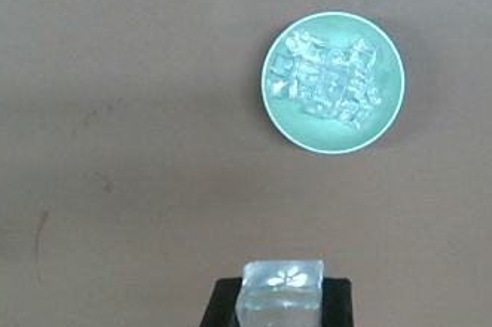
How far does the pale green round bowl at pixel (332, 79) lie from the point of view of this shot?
approximately 0.574 meters
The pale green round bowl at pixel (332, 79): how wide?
approximately 0.139 meters
